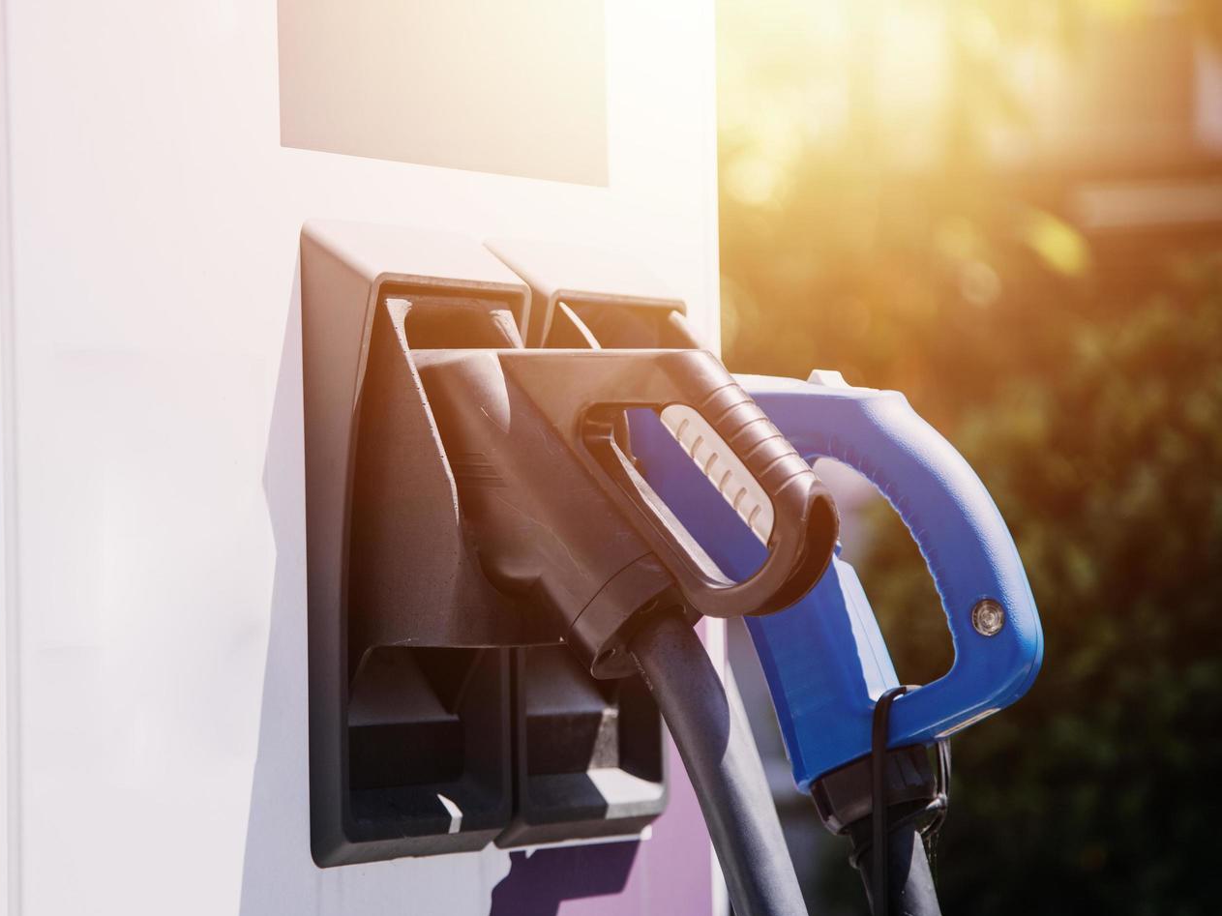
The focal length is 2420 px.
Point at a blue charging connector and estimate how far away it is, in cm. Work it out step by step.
Position in the image: (837, 611)
Edge pixels: (740, 375), (965, 725)
Size in the image = √((965 − 740)² + (725 − 375)²) = 416 px
True size ≈ 22.4 cm
Depth = focal length × true size / size in the image = 2420 × 22.4 / 416 = 130.3 cm
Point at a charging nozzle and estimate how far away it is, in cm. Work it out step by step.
Position in the image: (601, 497)
Edge pixels: (432, 412), (822, 569)
Size in the image = √((822 − 432)² + (569 − 412)²) = 420 px
True size ≈ 20.6 cm
Depth = focal length × true size / size in the image = 2420 × 20.6 / 420 = 118.7 cm
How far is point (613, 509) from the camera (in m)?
1.188
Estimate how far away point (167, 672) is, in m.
1.203
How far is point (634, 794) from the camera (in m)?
1.364
